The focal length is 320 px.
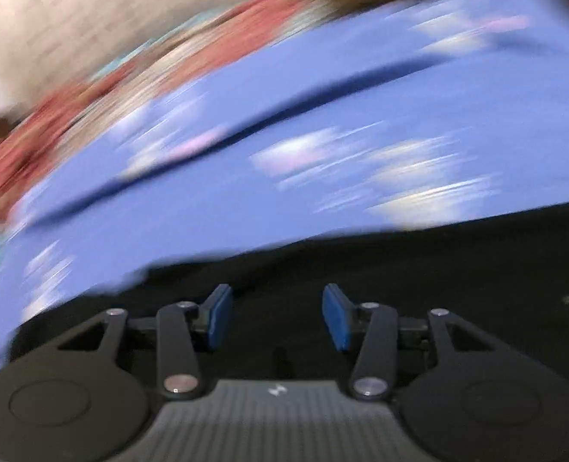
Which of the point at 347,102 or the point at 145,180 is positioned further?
the point at 145,180

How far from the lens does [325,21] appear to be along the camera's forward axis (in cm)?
53.4

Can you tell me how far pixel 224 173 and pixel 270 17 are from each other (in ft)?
1.450

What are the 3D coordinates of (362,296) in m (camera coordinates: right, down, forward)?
(0.056, 0.047, 0.222)

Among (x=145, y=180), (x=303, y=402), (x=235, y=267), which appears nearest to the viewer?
(x=303, y=402)

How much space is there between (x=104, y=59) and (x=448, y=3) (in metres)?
1.436

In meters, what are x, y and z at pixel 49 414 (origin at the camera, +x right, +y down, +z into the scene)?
(-0.042, 0.035, 0.039)

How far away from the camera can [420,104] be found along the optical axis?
0.372 meters

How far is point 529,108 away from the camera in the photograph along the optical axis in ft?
0.898

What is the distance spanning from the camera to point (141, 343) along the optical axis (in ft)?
0.272

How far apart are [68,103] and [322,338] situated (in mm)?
1235

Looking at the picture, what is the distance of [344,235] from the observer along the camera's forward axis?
25.0 centimetres

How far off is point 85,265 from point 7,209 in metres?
0.679

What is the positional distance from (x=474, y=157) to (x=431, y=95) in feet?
0.484

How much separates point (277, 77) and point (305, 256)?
1.240ft

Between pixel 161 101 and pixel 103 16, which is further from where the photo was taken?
pixel 103 16

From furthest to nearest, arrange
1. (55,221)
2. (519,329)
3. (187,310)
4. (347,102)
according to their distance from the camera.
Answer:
(55,221)
(347,102)
(519,329)
(187,310)

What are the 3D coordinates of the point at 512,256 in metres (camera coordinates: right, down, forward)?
(0.159, 0.020, 0.181)

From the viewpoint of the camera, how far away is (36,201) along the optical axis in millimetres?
764

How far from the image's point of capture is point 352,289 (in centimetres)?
22.9

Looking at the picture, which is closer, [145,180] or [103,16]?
[145,180]

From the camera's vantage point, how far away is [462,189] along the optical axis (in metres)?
0.260

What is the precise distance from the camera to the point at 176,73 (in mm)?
627
